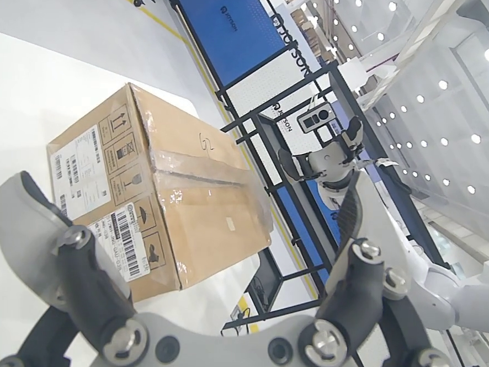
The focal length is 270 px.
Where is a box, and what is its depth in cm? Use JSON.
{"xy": [165, 190], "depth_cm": 27.8}
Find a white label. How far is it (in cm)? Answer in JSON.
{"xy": [82, 190], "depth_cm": 31.3}
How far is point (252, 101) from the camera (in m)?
3.29
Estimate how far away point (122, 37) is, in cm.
206.4
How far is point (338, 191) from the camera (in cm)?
49.6
